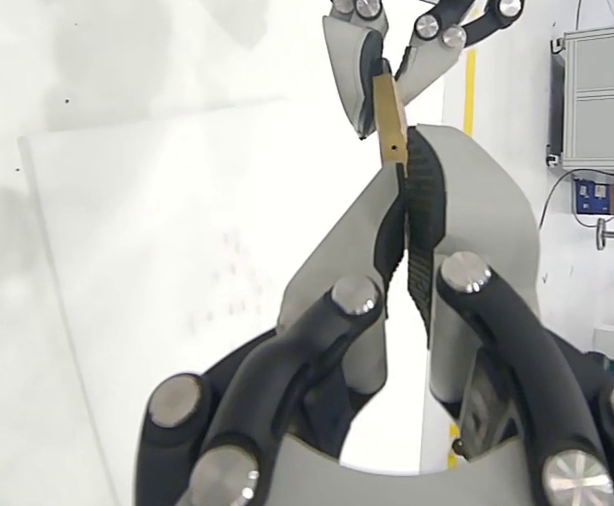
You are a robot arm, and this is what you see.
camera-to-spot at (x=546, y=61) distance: 109.8 in
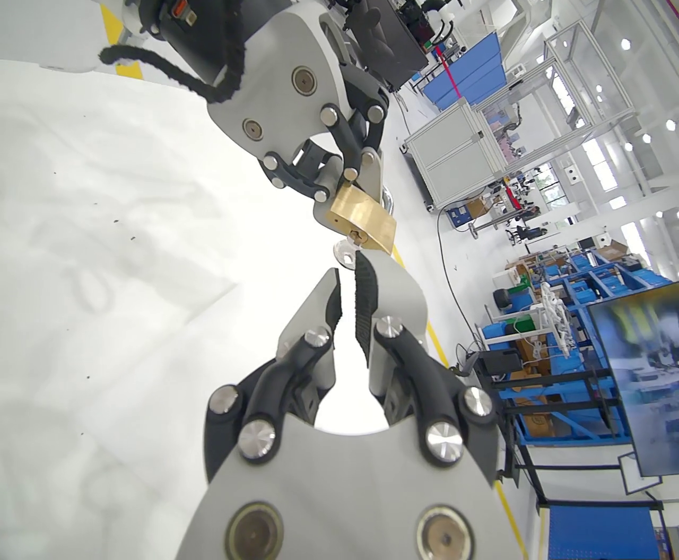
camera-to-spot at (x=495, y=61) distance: 205.0 in
